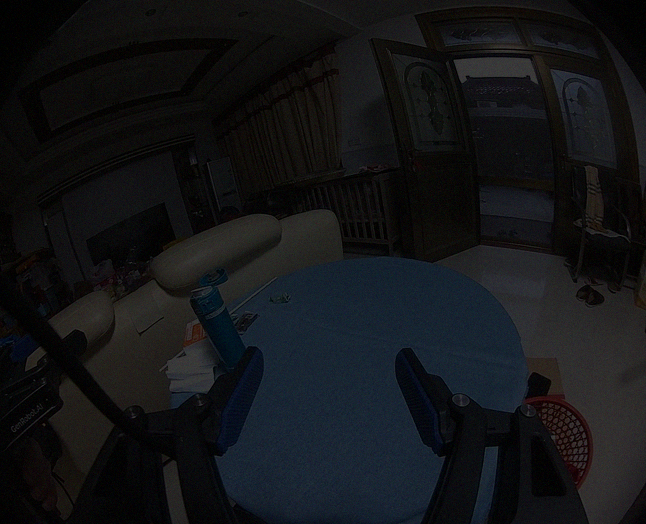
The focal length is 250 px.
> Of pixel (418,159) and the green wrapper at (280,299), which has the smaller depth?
the green wrapper at (280,299)
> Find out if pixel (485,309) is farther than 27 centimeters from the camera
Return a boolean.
true
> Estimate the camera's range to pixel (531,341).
103.6 centimeters
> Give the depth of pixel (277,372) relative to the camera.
50.0 centimeters
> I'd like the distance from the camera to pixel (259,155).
359.5 centimeters
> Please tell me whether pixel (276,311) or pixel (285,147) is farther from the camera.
pixel (285,147)
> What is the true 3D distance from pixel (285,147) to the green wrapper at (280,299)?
323.7 centimeters
